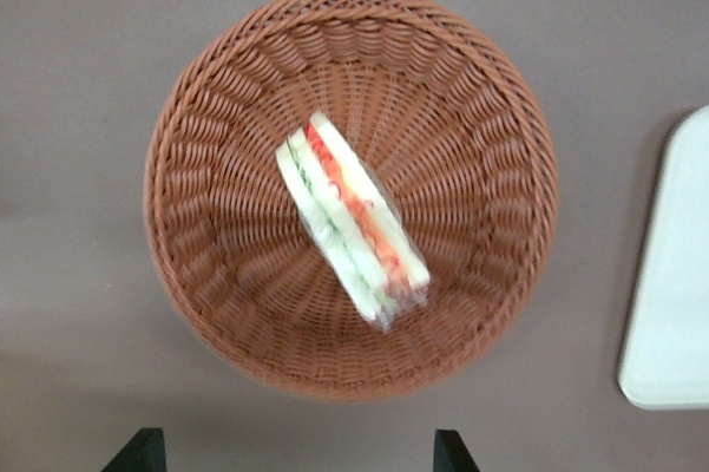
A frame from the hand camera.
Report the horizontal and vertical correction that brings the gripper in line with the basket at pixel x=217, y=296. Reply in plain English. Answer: For a straight-on approach to the basket at pixel x=217, y=296, shift the end effector 83 mm left and 11 mm up.
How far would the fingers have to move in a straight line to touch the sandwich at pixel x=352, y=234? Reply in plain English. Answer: The separation between the fingertips and the sandwich at pixel x=352, y=234 measures 149 mm.
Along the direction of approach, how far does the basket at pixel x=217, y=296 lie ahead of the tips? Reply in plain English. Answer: Along the gripper's pointing direction, the basket at pixel x=217, y=296 lies ahead of the fingertips by 213 mm.
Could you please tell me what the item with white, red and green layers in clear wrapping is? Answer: A wrapped sandwich
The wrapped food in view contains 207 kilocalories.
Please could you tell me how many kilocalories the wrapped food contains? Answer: The wrapped food contains 207 kilocalories.
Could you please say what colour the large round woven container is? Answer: The woven container is reddish-brown.
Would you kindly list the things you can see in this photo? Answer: There is a round woven basket, a wrapped sandwich, part of a pale flat object with rounded corners, and the tips of two dark gripper fingers on a plain surface.
